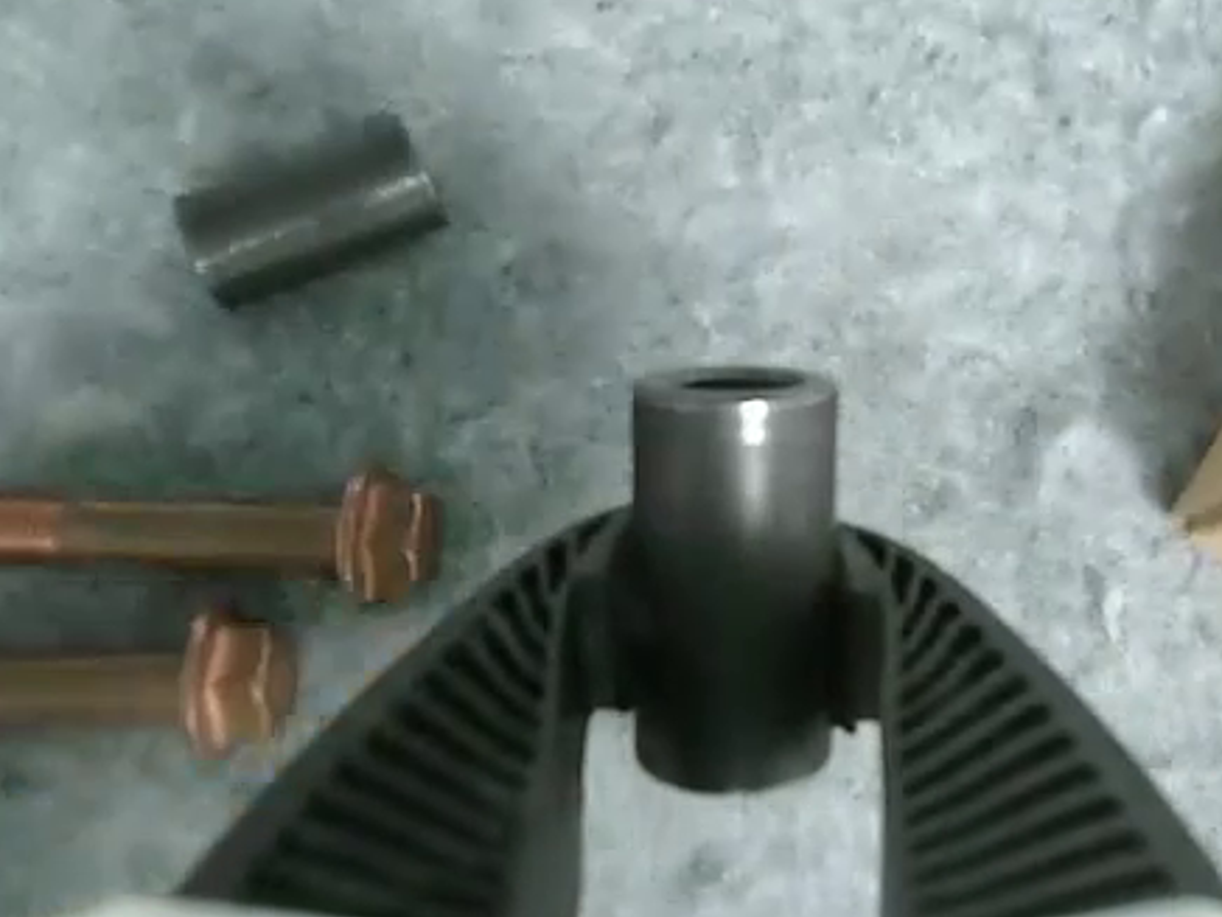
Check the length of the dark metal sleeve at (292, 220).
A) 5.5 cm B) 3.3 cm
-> B)
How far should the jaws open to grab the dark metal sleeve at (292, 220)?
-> 1.7 cm.
